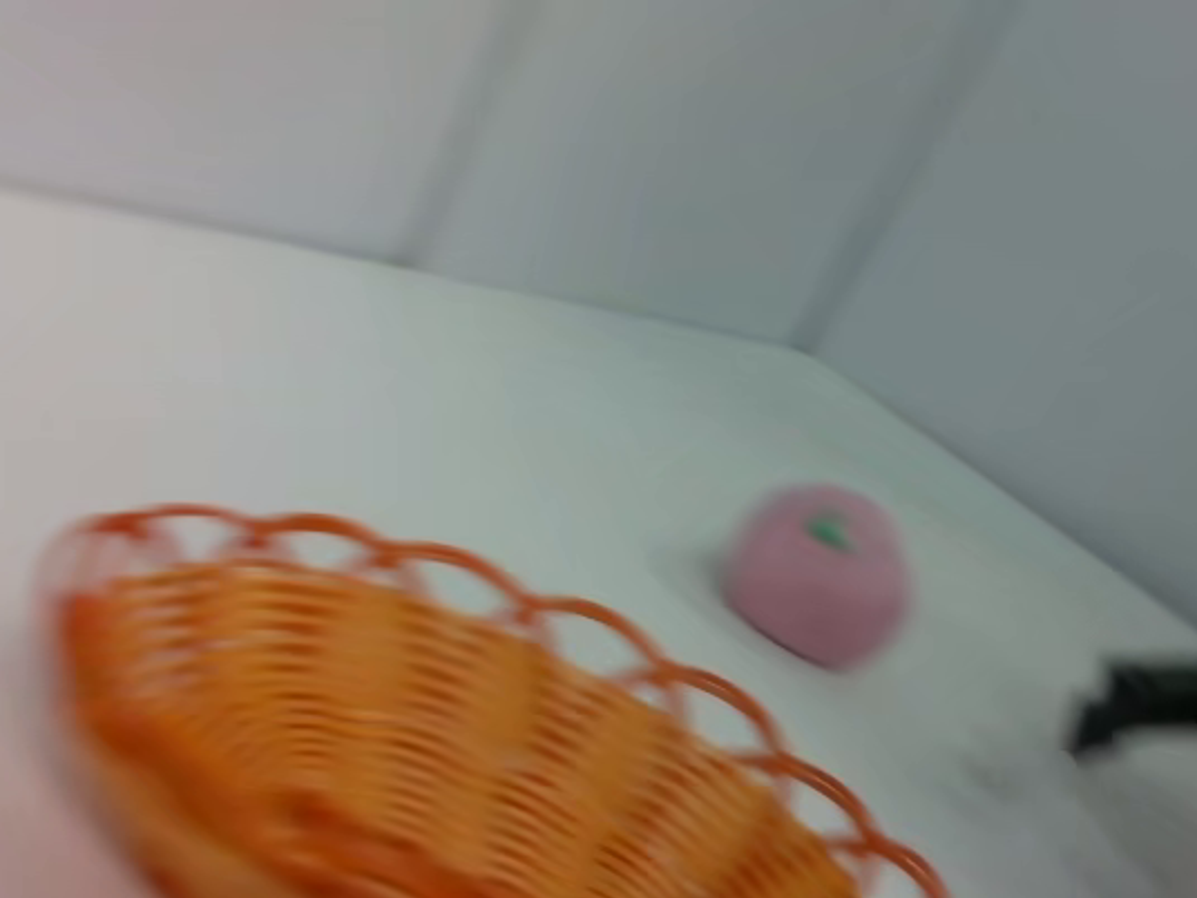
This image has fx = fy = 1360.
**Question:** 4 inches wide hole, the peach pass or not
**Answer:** Yes.

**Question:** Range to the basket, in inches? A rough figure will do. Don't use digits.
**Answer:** Eleven inches.

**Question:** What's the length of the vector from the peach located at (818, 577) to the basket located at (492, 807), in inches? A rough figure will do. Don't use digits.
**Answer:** Seven inches.

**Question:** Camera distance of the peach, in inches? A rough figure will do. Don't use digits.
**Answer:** Seventeen inches.

